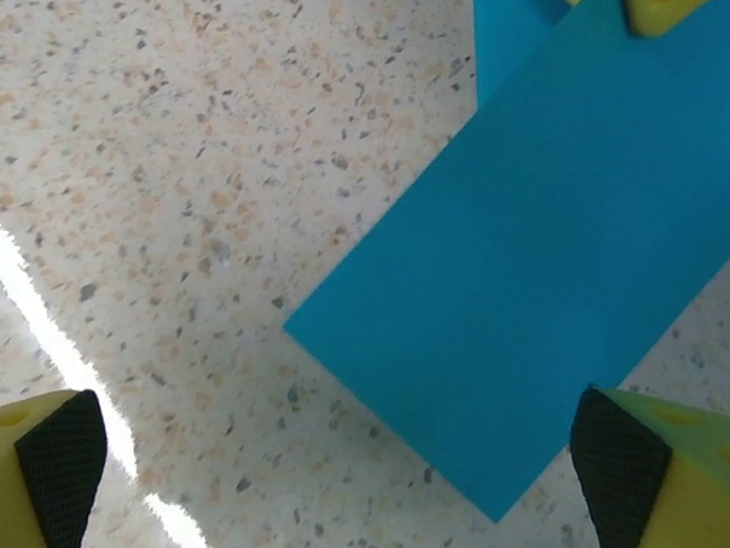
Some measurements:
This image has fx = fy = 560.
How far do the fingertips need to slide left or right to match up with the thin teal-blue paper sheet seen at (616,167)? Give it in mm. Digits only. Count left as positive.
=> -51
Along the gripper frame's vertical axis, how far is the thin teal-blue paper sheet seen at (616,167) from where the gripper points? Give it in mm. Digits only. Use signs: + is down.
=> -35
Tell me how far into the scene the thin teal-blue paper sheet seen at (616,167) sits, measured from the camera. Give it in mm. Digits only.
=> 101
